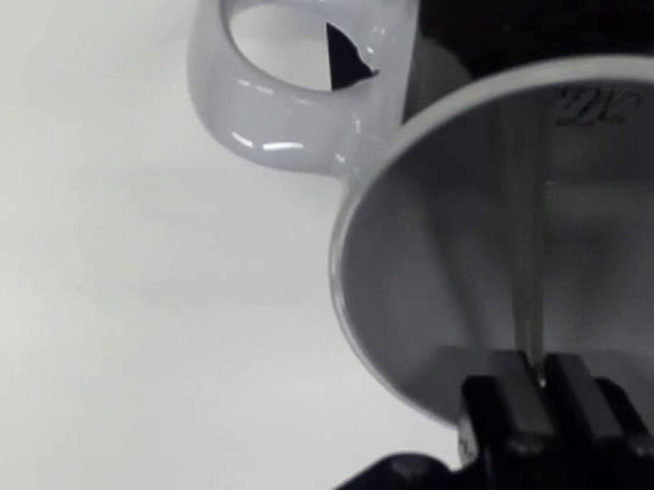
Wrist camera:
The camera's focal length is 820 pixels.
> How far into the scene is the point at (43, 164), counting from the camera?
26.3 centimeters.
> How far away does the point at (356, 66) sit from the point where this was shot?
23.0 centimeters.
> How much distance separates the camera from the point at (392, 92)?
14.6 centimeters.
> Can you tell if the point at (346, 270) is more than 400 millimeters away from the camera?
No.
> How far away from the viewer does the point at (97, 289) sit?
29.2 centimeters.
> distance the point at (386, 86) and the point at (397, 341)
5.3 centimeters.
